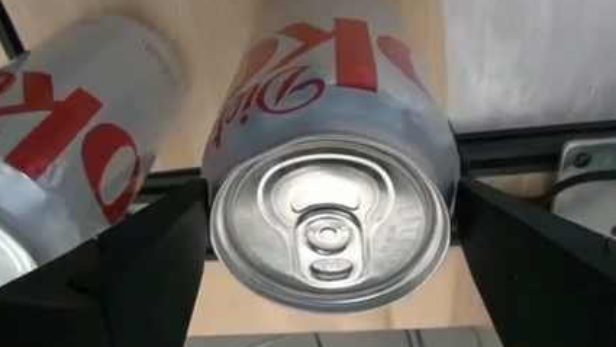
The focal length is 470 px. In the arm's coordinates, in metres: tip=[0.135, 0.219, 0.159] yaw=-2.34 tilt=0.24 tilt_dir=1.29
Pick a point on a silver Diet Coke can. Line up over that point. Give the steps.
Silver Diet Coke can: at (328, 144)
Going straight down, the gripper lands at: (333, 203)
Error right in the picture ≈ 0.000 m
Error up in the picture ≈ 0.021 m
Picture right, in the arm's axes = (cos(yaw), sin(yaw)) = (cos(-2.34), sin(-2.34)) = (-0.696, -0.718)
Picture up, in the arm's axes = (-sin(yaw), cos(yaw)) = (0.718, -0.696)
Move = error right × picture right + error up × picture up = 0.000 × (-0.696, -0.718) + 0.021 × (0.718, -0.696) = (0.015, -0.015) m
Target = tip + move = (0.135, 0.219) + (0.015, -0.015) = (0.150, 0.204) m
Length of the move = √(0.015² + (-0.015)²) = 0.021 m
Lined up before the move (within 0.02 m)? 0.021 ≥ 0.02, so no
